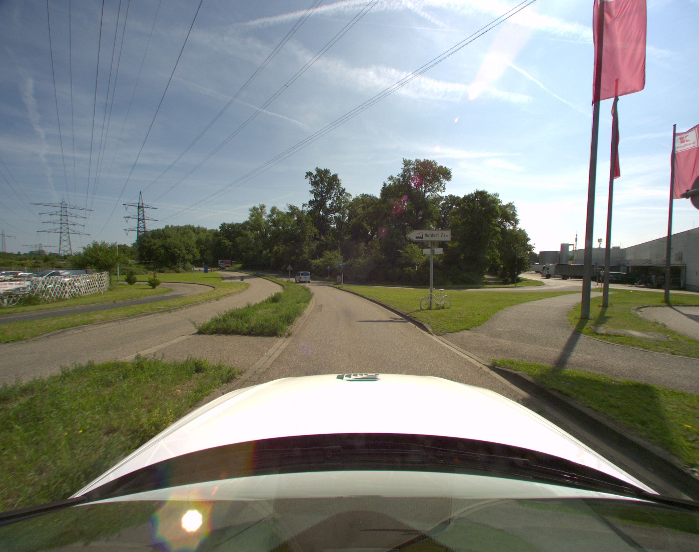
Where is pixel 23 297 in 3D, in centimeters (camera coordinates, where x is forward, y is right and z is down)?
(1862, -2359, 161)

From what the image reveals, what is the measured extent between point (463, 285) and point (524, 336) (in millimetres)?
36502

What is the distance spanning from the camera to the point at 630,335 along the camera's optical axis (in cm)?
627

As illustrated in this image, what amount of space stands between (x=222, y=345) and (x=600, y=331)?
9.13 m

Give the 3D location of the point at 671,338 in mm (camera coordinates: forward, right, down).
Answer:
(5961, 7221, 1445)

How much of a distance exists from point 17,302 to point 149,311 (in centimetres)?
1244

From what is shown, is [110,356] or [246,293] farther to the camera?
[246,293]

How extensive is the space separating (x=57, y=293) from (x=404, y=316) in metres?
24.7

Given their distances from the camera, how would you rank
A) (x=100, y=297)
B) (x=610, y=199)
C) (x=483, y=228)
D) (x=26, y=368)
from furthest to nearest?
(x=483, y=228)
(x=100, y=297)
(x=610, y=199)
(x=26, y=368)

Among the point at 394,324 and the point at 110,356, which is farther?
the point at 394,324

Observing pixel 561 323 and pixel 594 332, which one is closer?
pixel 594 332

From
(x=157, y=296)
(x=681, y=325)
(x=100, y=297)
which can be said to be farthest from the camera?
(x=157, y=296)

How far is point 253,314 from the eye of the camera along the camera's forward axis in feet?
29.4

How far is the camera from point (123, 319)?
32.0 ft

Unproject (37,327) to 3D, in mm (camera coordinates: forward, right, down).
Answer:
(8053, -9770, 1611)

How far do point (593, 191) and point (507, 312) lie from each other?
5.22 metres

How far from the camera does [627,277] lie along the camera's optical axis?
56.7m

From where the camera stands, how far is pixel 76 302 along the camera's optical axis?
58.9 ft

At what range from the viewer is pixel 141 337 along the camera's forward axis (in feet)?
23.3

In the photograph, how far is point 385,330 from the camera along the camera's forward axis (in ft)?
27.2

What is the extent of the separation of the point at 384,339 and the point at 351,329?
5.22 ft

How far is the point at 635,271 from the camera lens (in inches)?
2549

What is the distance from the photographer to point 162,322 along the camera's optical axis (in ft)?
31.8
